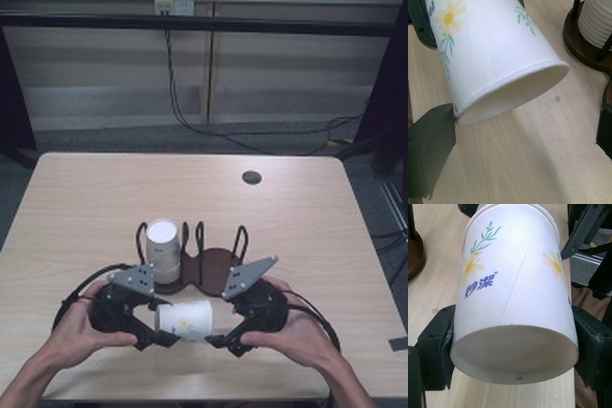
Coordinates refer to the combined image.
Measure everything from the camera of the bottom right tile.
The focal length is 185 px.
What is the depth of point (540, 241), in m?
0.077
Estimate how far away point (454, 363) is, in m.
0.078
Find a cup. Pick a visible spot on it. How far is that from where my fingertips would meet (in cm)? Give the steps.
Where the fingertips would meet: at (508, 318), depth ≈ 11.4 cm
Cup: at (513, 289), depth ≈ 6.3 cm
Ahead = object depth − fingertip depth = 6.3 − 11.4 = -5.1 cm
Right of the fingertips ≈ -0.3 cm
Down from the fingertips ≈ -1.3 cm
Straight-line distance = √(ahead² + right² + down²) = √((-5.1)² + (-0.3)² + (-1.3)²) = 5.3 cm
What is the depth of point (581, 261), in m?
1.286
